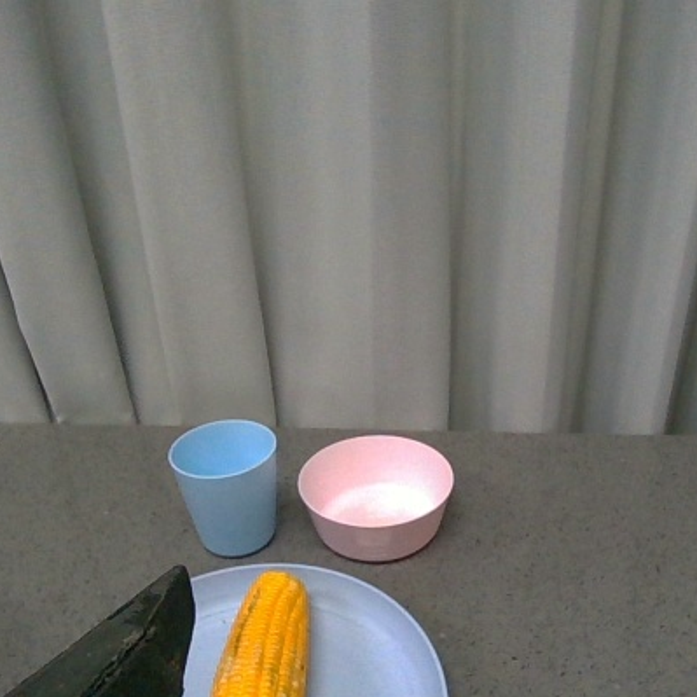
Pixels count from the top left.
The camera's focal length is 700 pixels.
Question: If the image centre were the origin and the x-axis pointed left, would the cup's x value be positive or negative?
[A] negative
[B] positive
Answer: [B] positive

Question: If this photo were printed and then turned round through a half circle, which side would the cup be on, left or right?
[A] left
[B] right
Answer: [B] right

